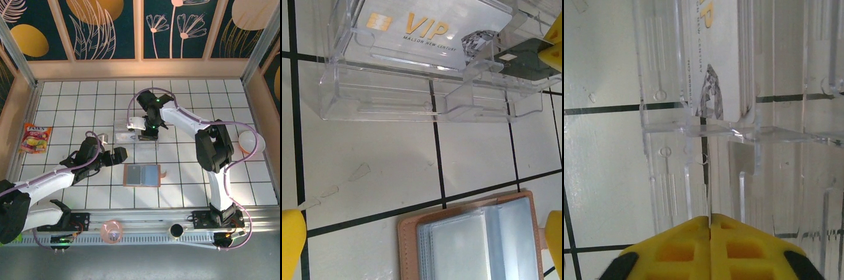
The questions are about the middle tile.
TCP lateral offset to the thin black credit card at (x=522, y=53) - 7.0 centimeters to the right
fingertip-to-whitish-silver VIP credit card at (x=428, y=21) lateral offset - 0.2 centimeters to the right
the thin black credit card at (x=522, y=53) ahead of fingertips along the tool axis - 11.2 centimeters
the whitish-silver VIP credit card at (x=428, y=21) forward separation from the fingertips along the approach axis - 7.3 centimeters
